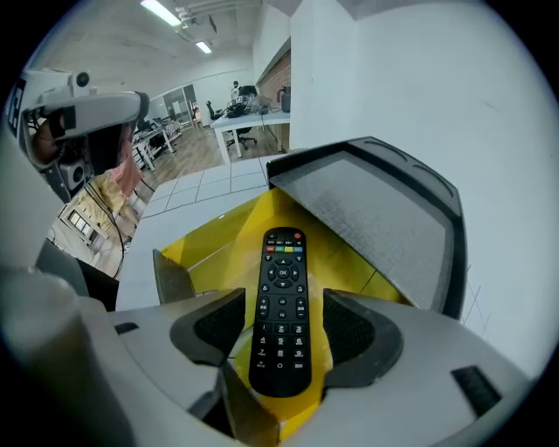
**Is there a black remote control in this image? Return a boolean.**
true

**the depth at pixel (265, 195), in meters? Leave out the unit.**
0.149

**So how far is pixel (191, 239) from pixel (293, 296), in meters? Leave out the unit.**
0.114

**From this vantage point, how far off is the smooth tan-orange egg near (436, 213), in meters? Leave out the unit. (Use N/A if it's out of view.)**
N/A

